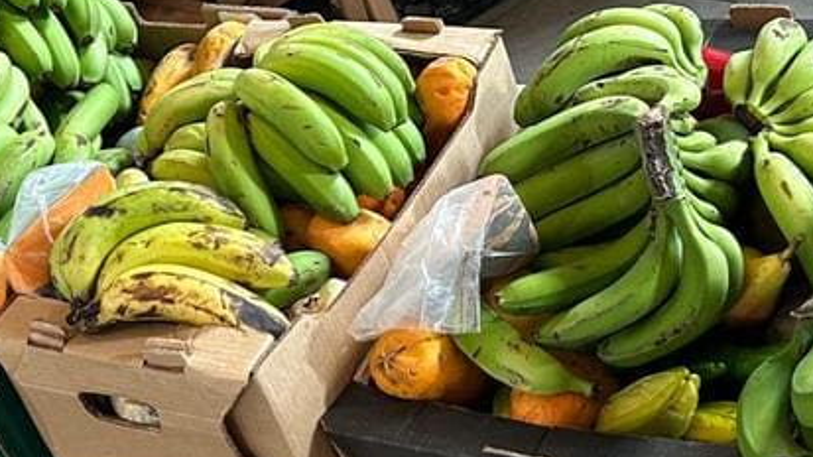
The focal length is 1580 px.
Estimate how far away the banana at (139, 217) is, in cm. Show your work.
Opposite edges: (51, 286), (234, 208)
Real size ≈ 23.0 cm
Size in pixels = √((234 − 51)² + (286 − 208)²) = 199 px
Depth = focal length × real size ÷ size in pixels = 1580 × 23.0 ÷ 199 = 182.6 cm
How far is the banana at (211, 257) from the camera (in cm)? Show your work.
Opposite edges: (103, 265), (295, 274)
Real size ≈ 21.5 cm
Size in pixels = √((295 − 103)² + (274 − 265)²) = 192 px
Depth = focal length × real size ÷ size in pixels = 1580 × 21.5 ÷ 192 = 176.9 cm
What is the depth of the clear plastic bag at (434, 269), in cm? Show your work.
Opposite edges: (496, 175), (371, 341)
Real size ≈ 22.7 cm
Size in pixels = √((496 − 371)² + (341 − 175)²) = 208 px
Depth = focal length × real size ÷ size in pixels = 1580 × 22.7 ÷ 208 = 172.4 cm
